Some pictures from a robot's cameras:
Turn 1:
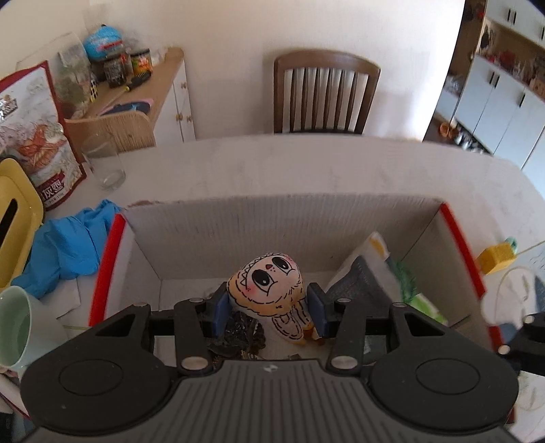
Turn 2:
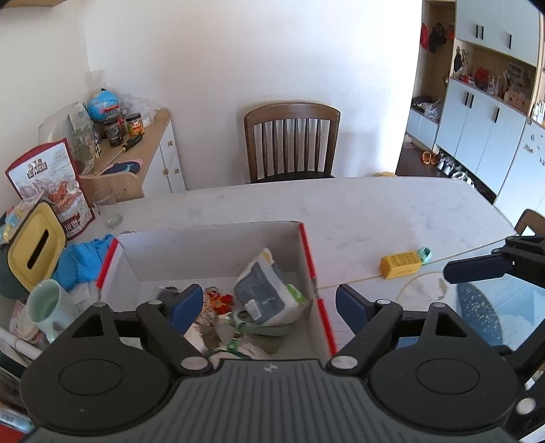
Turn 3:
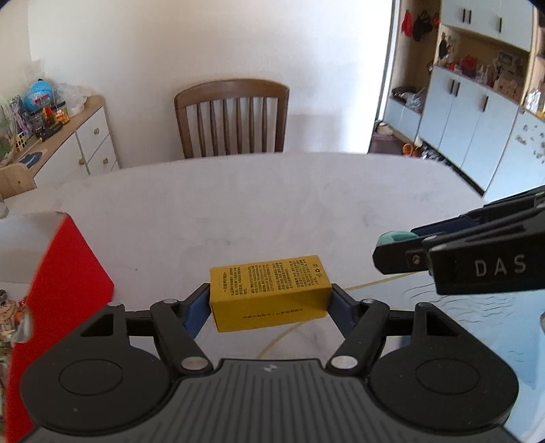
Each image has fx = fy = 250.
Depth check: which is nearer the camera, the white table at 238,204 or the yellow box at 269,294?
The yellow box.
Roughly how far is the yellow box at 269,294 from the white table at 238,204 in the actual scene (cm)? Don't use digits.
Twenty-four centimetres.
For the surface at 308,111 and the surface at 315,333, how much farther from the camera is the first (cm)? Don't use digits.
Eighty-seven centimetres.
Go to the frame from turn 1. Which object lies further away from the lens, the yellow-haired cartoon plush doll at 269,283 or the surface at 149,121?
The surface at 149,121.
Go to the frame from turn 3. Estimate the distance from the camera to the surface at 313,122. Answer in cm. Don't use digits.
One hundred fourteen centimetres.
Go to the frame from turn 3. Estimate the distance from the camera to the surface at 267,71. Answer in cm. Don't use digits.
Ninety-three centimetres.
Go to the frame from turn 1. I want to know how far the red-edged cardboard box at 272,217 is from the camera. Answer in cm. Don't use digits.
Twenty centimetres.
